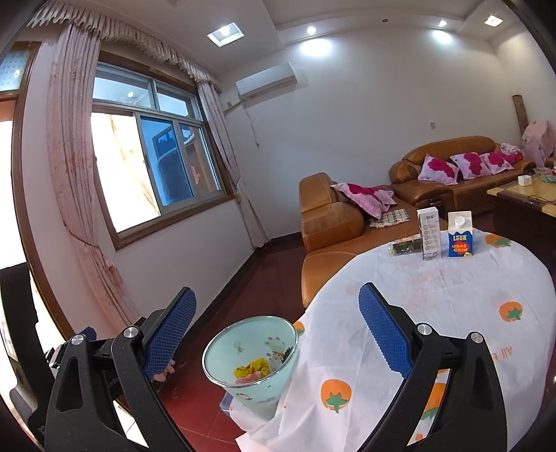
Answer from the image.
<question>How far off is the white carton located at <429, 233> from whoever took this picture, in centimetres?</question>
<answer>44.0</answer>
<question>What's the z-distance of the blue carton located at <459, 234> from the camera, in centimetres?</question>
<answer>38.6</answer>
<question>Would you say the dark flat packet located at <405, 247> or the pale green cartoon-printed bin located at <257, 393> is farther from the camera?</question>
<answer>dark flat packet</answer>
<question>What depth would a depth sensor at the camera report for the spot at <354, 278>, in centimetres?</question>
<answer>51.7</answer>
<question>the depth at the orange leather sofa located at <333, 222>, in centimetres?</question>
<answer>141.9</answer>
